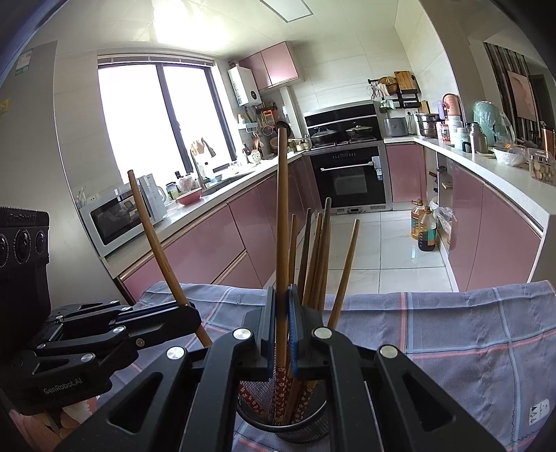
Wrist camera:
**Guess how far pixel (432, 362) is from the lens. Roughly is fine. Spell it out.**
Seventeen centimetres

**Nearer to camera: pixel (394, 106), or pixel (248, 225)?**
Pixel (248, 225)

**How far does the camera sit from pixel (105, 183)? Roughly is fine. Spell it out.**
Ninety-four centimetres

